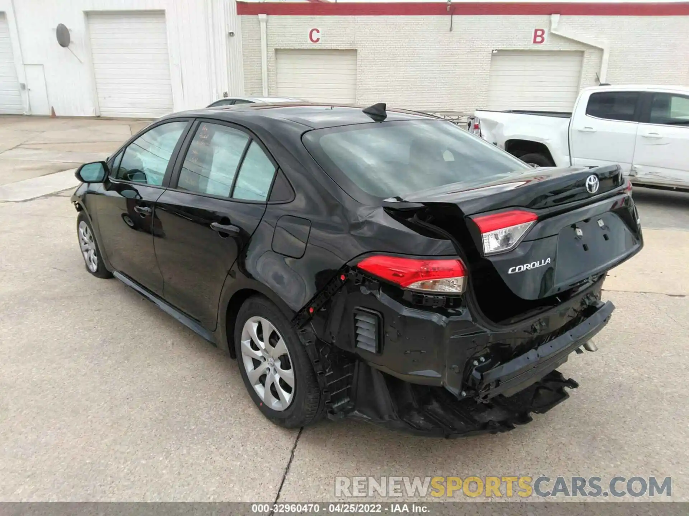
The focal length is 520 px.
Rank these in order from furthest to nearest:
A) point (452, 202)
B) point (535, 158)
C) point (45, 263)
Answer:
point (535, 158)
point (45, 263)
point (452, 202)

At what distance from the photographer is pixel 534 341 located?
239cm

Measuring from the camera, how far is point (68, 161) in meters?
12.1

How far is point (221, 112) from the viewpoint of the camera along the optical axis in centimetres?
332

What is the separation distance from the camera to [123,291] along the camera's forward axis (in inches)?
186

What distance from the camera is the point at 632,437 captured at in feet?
9.18

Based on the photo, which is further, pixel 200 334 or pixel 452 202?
pixel 200 334

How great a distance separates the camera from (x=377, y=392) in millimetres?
2365

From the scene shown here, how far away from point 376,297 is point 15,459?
205cm

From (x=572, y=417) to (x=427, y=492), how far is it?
42.4 inches

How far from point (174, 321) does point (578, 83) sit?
1810 centimetres

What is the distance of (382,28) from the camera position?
1831 cm

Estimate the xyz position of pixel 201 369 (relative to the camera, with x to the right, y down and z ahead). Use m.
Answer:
(-0.96, 0.75, 3.46)

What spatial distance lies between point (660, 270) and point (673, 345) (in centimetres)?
191

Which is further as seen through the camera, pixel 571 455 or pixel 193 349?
pixel 193 349

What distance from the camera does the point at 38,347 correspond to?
12.2 ft

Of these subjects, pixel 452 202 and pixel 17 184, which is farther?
pixel 17 184

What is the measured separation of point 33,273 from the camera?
515 cm

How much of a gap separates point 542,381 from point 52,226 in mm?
6483

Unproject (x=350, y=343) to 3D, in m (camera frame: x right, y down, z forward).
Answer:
(0.03, 0.38, 2.29)

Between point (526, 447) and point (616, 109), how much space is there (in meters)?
7.29

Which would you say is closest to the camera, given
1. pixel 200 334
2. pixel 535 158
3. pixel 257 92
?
pixel 200 334

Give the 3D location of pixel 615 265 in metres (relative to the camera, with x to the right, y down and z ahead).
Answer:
(1.42, 0.04, 2.69)
